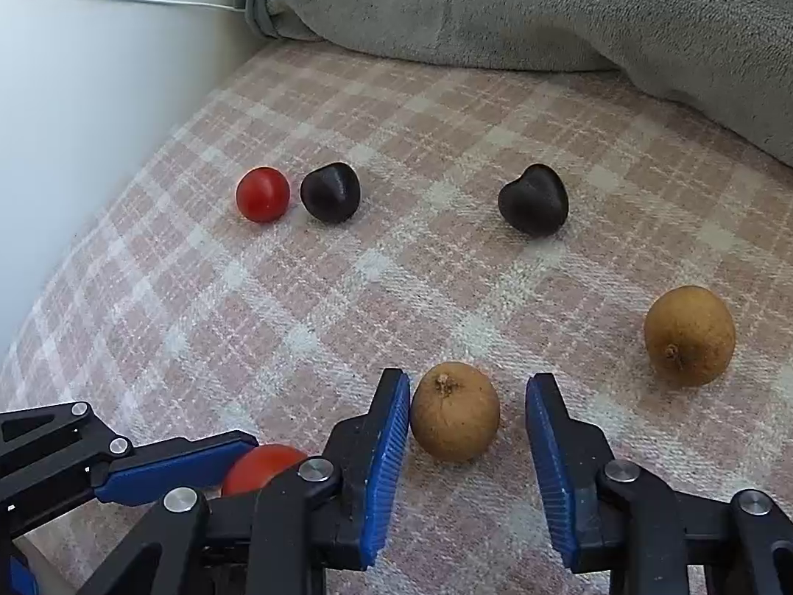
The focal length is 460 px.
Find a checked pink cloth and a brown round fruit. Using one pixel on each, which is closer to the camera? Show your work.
Checked pink cloth: at (187, 318), depth ≈ 16.8 cm
Brown round fruit: at (457, 404), depth ≈ 11.3 cm
Comparison: 11.3 < 16.8
Closer: brown round fruit
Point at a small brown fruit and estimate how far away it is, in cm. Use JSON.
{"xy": [690, 334], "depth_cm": 10.6}
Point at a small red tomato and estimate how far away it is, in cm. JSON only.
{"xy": [265, 191], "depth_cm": 17.9}
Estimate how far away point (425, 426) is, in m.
0.115
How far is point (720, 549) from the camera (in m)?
0.061
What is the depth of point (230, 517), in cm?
6.6
